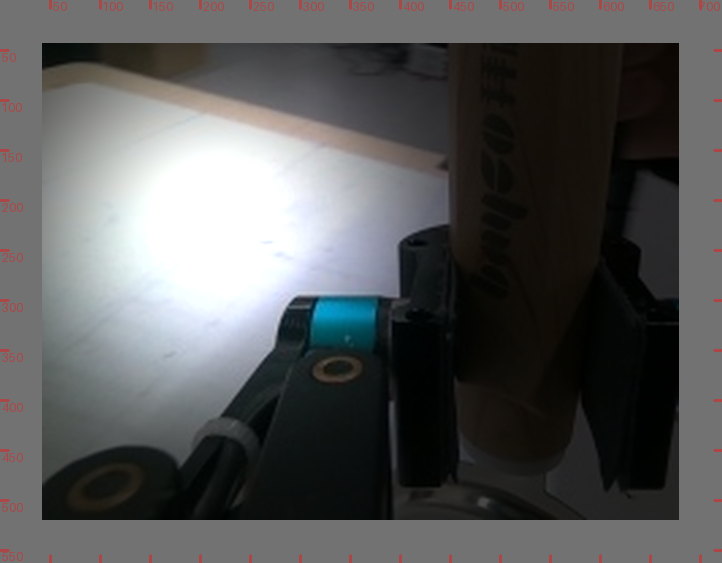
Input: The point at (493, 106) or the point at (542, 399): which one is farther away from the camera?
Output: Of the point at (493, 106) and the point at (542, 399), the one farther from the camera is the point at (542, 399).
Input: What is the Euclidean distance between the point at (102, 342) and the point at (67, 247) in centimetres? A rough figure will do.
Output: In the real scene, the point at (102, 342) and the point at (67, 247) are separated by 9cm, point to point.
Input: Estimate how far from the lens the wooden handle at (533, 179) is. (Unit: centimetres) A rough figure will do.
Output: The wooden handle at (533, 179) is at a depth of 8cm.
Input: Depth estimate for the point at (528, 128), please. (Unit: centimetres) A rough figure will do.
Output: The camera is separated from the point at (528, 128) by 7cm.
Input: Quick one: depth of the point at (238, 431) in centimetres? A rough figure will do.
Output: The z-distance from the camera to the point at (238, 431) is 7cm.
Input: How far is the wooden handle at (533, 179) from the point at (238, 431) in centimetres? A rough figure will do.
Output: The wooden handle at (533, 179) and the point at (238, 431) sit about 5cm from each other.
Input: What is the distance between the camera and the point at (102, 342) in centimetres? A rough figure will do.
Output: Looking through the camera, the point at (102, 342) is about 32cm away.
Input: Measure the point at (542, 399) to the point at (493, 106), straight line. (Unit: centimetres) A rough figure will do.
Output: In the real scene, the point at (542, 399) and the point at (493, 106) are separated by 5cm, point to point.
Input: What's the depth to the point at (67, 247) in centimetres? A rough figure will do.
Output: The point at (67, 247) has a depth from the camera of 38cm.
